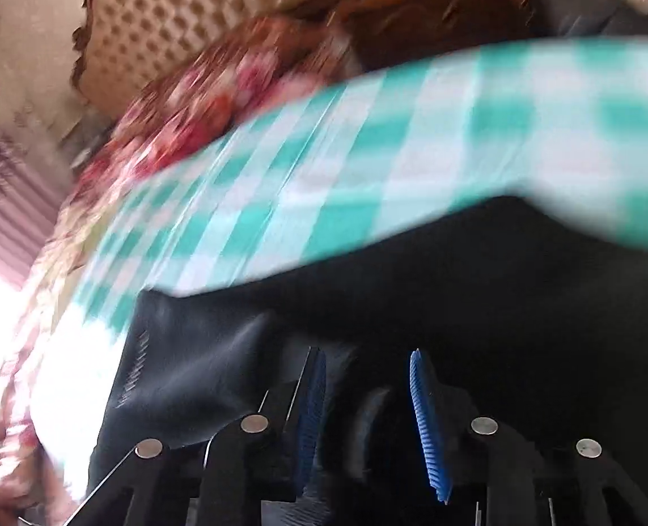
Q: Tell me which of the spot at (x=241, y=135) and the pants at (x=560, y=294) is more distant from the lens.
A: spot at (x=241, y=135)
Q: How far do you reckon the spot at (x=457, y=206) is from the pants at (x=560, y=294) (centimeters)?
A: 10.6
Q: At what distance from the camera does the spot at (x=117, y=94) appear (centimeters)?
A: 173.9
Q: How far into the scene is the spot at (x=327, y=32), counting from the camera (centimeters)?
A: 99.9
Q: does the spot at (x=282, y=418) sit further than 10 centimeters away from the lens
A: no
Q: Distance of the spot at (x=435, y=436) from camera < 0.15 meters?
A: yes
